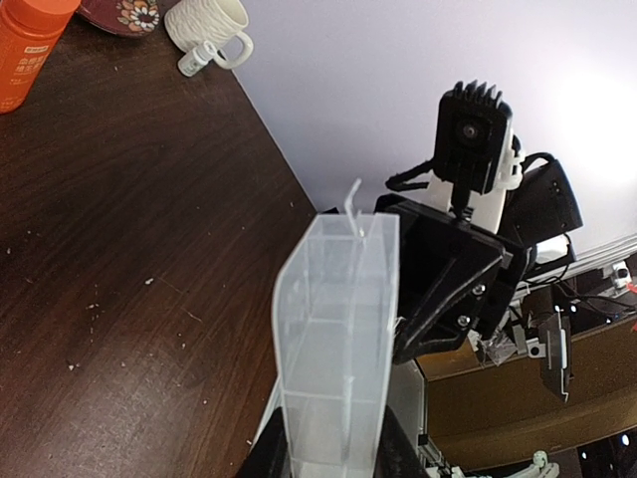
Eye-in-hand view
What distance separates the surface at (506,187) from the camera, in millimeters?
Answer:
172 mm
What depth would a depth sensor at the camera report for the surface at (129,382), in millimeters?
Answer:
211 mm
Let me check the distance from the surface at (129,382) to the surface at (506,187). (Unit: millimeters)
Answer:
290 mm
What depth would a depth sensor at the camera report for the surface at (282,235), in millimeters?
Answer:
482 mm
